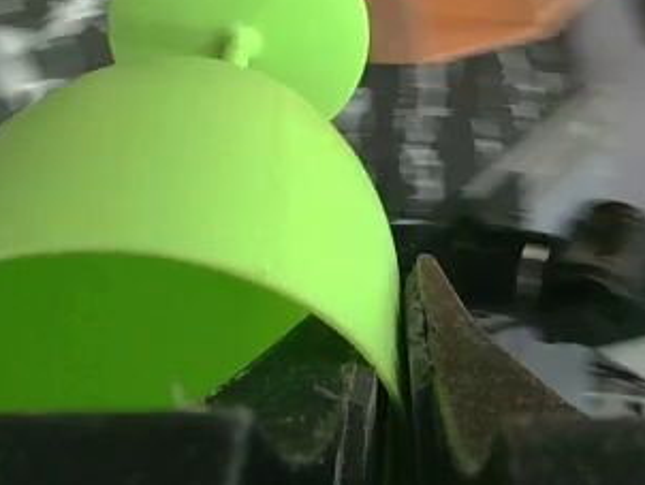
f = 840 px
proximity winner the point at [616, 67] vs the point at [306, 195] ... point at [306, 195]
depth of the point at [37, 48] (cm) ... 31.5
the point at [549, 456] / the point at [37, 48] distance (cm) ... 31.5
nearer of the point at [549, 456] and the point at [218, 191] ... point at [549, 456]
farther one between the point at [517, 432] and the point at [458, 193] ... point at [458, 193]
